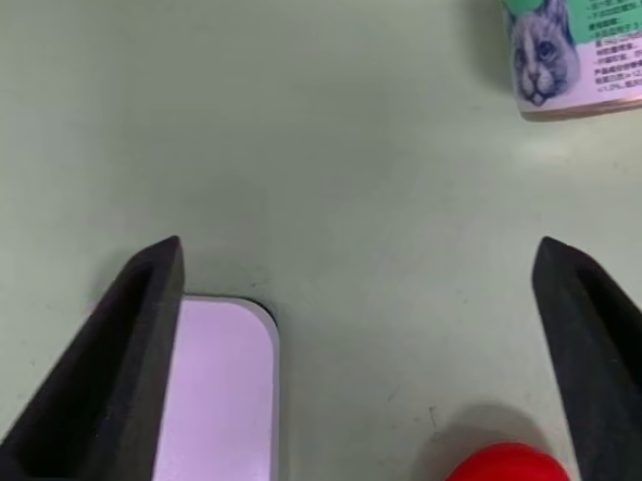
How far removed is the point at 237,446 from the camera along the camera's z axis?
0.20 metres

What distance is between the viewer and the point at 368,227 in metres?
0.22

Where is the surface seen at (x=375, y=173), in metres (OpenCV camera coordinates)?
(0.016, -0.020, 0.215)

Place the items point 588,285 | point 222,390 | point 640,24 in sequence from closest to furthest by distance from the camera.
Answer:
point 588,285
point 640,24
point 222,390

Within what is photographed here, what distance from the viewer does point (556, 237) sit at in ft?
0.69

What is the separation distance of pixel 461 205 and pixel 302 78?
0.199 feet

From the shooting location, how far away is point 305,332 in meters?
0.22

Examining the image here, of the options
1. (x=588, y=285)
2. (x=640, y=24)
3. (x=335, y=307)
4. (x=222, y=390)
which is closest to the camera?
(x=588, y=285)

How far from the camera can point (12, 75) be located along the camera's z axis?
228 mm

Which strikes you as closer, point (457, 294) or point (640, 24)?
point (640, 24)

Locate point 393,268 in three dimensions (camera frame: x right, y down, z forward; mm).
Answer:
(22, 9, 218)

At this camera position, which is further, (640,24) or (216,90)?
(216,90)

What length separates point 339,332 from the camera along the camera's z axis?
0.22 metres

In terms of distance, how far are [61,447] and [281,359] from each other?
149 mm

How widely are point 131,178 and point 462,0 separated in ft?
0.37

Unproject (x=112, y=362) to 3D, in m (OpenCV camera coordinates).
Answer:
(-0.027, 0.016, 0.091)

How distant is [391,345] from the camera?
0.22 metres

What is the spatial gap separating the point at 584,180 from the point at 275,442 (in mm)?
118

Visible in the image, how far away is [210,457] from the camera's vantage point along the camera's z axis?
20.1cm

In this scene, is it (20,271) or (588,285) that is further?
(20,271)

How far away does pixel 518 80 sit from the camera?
0.17 meters

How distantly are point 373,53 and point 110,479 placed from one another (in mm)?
164

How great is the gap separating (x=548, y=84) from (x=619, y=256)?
7.3 centimetres
